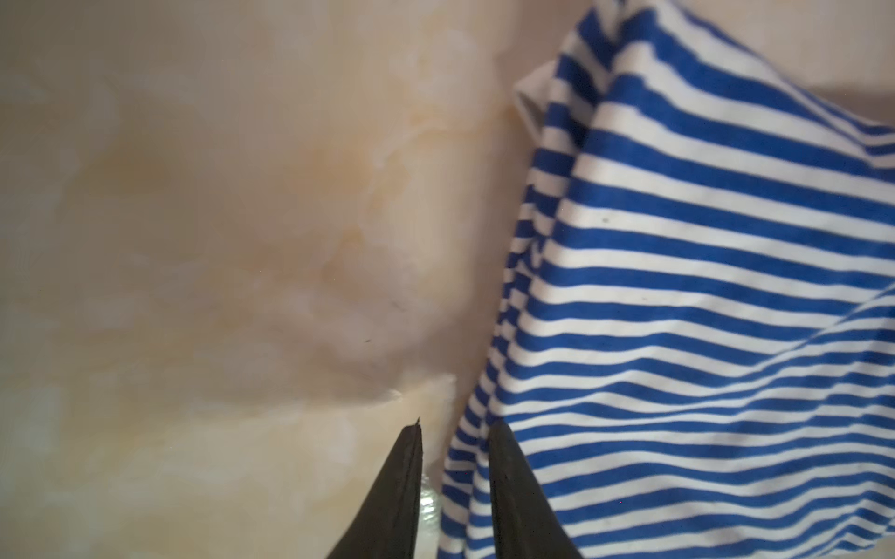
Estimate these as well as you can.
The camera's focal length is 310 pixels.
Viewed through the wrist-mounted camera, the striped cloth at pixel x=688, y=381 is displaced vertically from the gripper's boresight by 0.011 metres up.
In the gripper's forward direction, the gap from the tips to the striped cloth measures 0.014 metres.
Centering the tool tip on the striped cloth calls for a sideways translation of 0.079 metres to the right.
